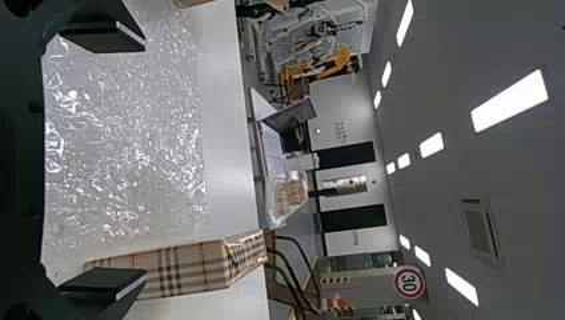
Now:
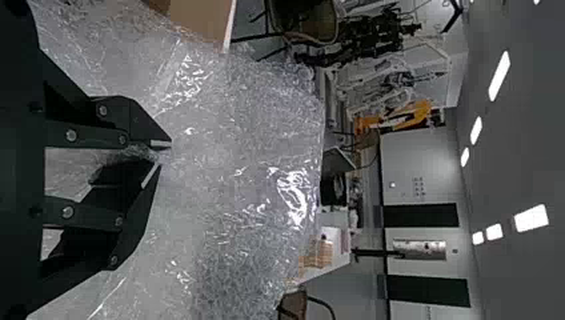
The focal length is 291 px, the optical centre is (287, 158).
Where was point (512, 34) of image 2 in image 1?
out of view
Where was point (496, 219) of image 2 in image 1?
[404, 149]
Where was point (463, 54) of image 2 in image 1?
[374, 1]
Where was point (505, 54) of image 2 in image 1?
[410, 1]
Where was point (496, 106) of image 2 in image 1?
[403, 48]
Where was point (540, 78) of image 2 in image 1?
[437, 25]
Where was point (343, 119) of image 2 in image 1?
[272, 71]
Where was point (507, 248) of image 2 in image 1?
[415, 172]
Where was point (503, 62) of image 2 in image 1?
[407, 9]
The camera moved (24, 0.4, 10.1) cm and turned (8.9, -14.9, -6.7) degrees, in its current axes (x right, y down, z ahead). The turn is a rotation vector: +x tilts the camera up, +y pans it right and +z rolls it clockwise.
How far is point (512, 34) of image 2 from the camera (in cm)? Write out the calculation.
Match in image 1: out of view, so can't triangulate
Estimated depth ≈ 428.5 cm
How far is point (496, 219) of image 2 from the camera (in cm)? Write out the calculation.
Match in image 1: (404, 149)
Lens distortion: small
With the camera's turn undone = (404, 149) rotated by (-8.9, 14.9, 6.7) degrees = (504, 218)
Disparity in x = 504 − 496 = 8 px, too small to triangulate
Estimated depth ≈ 603.8 cm
